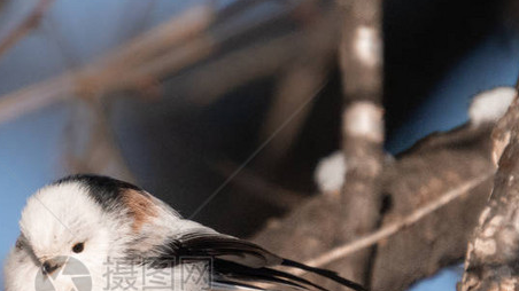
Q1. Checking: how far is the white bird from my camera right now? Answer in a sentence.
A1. Its depth is about 13.4 inches.

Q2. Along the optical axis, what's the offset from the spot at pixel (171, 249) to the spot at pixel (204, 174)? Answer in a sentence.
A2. The gap is 5.8 inches.

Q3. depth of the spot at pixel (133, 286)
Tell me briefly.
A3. Looks like 13.5 inches.

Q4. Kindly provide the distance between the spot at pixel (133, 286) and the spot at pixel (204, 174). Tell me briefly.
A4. Somewhere around 6.7 inches.

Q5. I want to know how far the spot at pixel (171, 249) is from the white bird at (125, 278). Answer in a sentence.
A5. The distance is about 0.8 inches.

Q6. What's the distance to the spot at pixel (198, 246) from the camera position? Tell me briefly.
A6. Maybe 13.9 inches.

